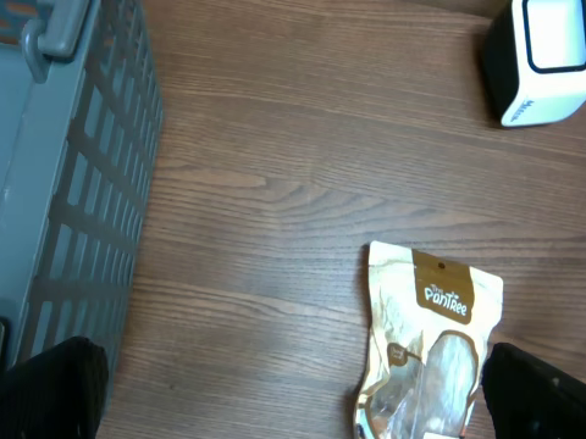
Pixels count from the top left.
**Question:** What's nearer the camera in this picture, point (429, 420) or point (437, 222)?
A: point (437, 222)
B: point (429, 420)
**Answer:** B

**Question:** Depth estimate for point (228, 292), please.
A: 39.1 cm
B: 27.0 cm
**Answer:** A

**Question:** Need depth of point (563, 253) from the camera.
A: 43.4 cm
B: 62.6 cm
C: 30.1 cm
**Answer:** A

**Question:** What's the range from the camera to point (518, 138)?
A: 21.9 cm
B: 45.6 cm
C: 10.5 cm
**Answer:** B

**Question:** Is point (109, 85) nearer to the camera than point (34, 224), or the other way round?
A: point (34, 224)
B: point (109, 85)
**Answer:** A

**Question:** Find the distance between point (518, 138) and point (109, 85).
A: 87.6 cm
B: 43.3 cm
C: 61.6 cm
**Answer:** B

